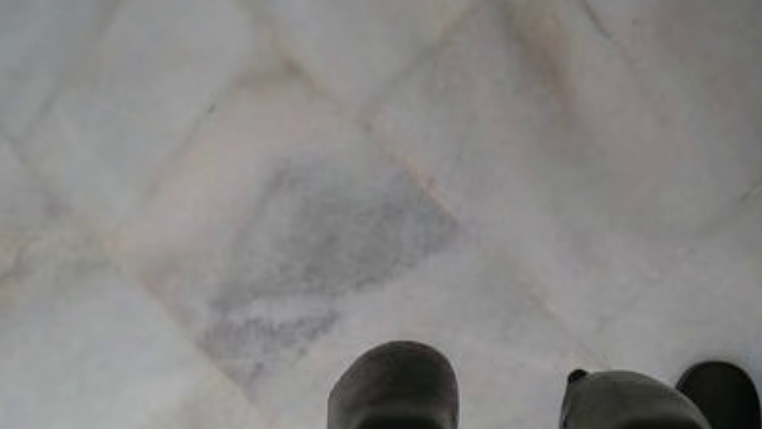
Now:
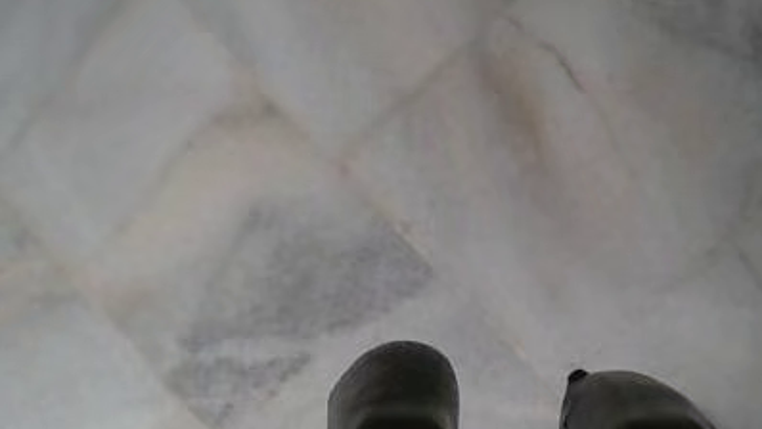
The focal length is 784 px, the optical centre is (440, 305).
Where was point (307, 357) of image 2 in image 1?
[335, 315]
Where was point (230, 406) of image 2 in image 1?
[261, 366]
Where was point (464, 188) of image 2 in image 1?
[489, 140]
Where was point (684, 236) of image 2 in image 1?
[715, 181]
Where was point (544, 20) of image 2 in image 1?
out of view
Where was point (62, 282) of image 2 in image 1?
[93, 248]
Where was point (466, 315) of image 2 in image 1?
[494, 268]
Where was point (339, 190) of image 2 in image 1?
[364, 147]
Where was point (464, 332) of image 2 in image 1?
[492, 286]
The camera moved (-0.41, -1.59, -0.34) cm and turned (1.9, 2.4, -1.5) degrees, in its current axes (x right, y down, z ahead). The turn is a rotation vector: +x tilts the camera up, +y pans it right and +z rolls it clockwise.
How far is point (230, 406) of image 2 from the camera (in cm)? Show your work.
Match in image 1: (261, 366)
Lens distortion: small
With the camera's turn undone = (261, 366) rotated by (-1.9, -2.4, 1.5) degrees = (224, 388)
Parallax in y = 388 − 406 = -18 px
Pixels from centre = 388 − 305 = 83 px
Depth = (focal length × move down − pixels from centre × move ahead) ÷ parallax = (784 × (-1.59) − 83 × (-0.34)) ÷ (-18) = (-1246.56 − (-28.22)) ÷ (-18) = -1218.34 ÷ (-18) = 67.7 cm
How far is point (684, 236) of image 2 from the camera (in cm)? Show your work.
Match in image 1: (715, 181)
Lens distortion: small
With the camera's turn undone = (715, 181) rotated by (-1.9, -2.4, 1.5) degrees = (680, 216)
Parallax in y = 216 − 236 = -20 px
Pixels from centre = 216 − 305 = -89 px
Depth = (focal length × move down − pixels from centre × move ahead) ÷ parallax = (784 × (-1.59) − (-89) × (-0.34)) ÷ (-20) = (-1246.56 − 30.26) ÷ (-20) = -1276.82 ÷ (-20) = 63.8 cm
